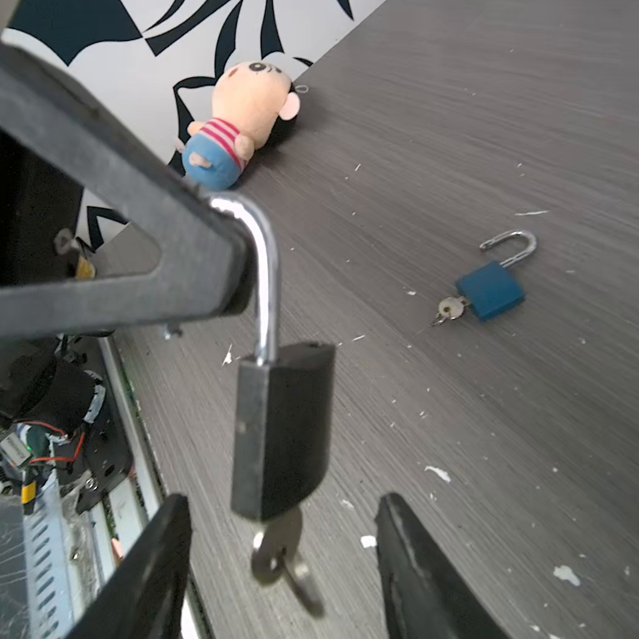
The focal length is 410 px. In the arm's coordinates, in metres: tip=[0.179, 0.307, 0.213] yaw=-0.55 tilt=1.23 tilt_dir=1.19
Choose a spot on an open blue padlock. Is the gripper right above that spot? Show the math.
Open blue padlock: pixel (491, 290)
Spot straight below the gripper: (280, 512)
Gap right in the picture ≈ 0.090 m
Gap up in the picture ≈ 0.170 m
Picture right, in the arm's axes = (cos(yaw), sin(yaw)) = (cos(-0.55), sin(-0.55)) = (0.853, -0.523)
Picture up, in the arm's axes = (-sin(yaw), cos(yaw)) = (0.523, 0.853)
Move = gap right × picture right + gap up × picture up = 0.090 × (0.853, -0.523) + 0.170 × (0.523, 0.853) = (0.166, 0.098) m
Target = tip + move = (0.179, 0.307) + (0.166, 0.098) = (0.345, 0.405) m
Distance to move = √(0.166² + 0.098²) = 0.193 m
Lined up (within 0.02 m)? 0.193 ≥ 0.02, so no
